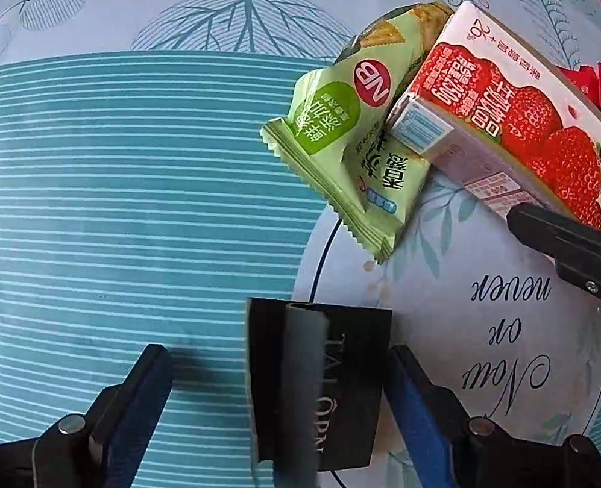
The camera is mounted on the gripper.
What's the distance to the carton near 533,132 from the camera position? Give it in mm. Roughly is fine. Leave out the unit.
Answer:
97
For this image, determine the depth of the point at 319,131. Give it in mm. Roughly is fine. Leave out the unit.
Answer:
118
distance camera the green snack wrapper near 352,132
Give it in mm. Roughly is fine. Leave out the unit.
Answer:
120
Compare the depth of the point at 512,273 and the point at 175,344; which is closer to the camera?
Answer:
point at 175,344
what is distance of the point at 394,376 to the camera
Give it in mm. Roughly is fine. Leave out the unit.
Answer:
110
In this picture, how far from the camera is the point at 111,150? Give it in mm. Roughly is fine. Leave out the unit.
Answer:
121
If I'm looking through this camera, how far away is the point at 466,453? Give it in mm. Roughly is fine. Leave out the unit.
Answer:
69
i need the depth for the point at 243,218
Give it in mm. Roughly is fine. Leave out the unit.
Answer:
127
